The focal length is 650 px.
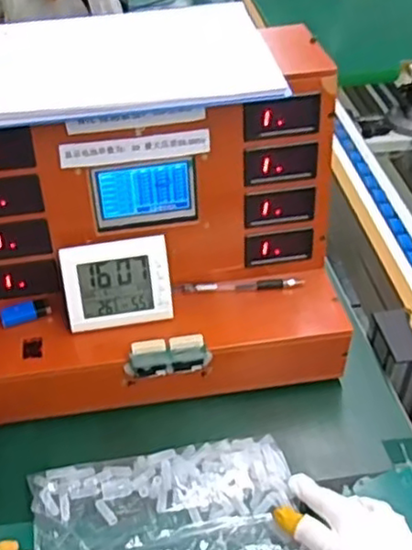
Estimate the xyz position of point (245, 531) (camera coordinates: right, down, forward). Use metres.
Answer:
(0.037, 0.240, 0.611)

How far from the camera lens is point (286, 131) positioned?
68.1cm

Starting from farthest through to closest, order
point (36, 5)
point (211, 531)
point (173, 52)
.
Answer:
point (36, 5) > point (173, 52) > point (211, 531)

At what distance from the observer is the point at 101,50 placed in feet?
2.279

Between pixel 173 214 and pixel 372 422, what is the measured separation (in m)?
0.313

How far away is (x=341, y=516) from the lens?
59.3cm

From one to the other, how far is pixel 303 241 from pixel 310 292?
0.059 metres

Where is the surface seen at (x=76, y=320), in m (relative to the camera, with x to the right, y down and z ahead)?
(-0.139, 0.048, 0.688)

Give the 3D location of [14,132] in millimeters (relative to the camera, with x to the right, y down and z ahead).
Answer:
(-188, -139, 628)

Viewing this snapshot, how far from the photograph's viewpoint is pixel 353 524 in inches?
23.02

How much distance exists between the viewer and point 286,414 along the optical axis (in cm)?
73.9

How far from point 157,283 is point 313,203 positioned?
193 mm

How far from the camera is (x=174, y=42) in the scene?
705 millimetres

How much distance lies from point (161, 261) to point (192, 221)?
64mm

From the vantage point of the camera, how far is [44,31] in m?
0.728

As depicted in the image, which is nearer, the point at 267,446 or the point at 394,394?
the point at 267,446

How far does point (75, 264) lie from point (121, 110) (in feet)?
0.533

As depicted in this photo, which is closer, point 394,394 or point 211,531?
point 211,531

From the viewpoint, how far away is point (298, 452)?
70.7 cm

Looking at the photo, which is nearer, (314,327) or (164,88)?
(164,88)

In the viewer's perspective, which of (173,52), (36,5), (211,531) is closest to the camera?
(211,531)

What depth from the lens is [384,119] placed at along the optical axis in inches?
55.19

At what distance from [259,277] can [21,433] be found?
0.322 meters
